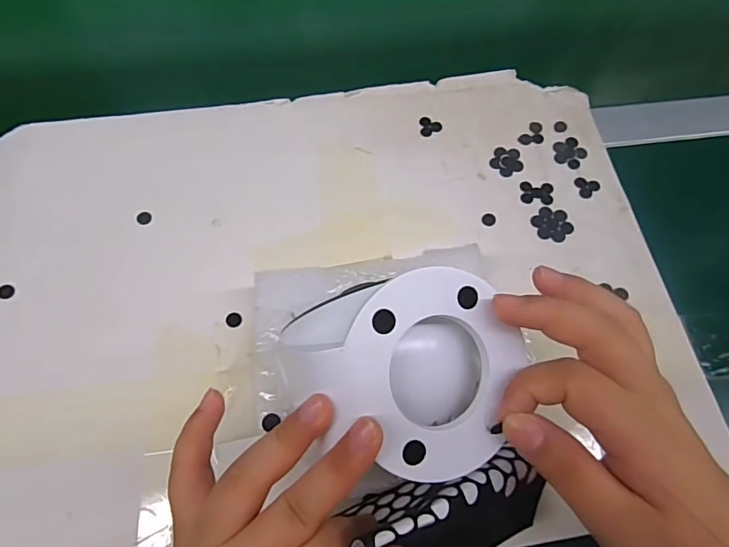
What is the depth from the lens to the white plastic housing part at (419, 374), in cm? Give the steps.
Edge pixels: (279, 363), (529, 363)
Actual span parallel to the image plane ~ 11.0 cm
Span in the image = 529 - 279 = 250 px
Focal length ~ 480 px
Depth = focal length * actual span / span in the image = 480 * 11.0 / 250 = 21.1 cm
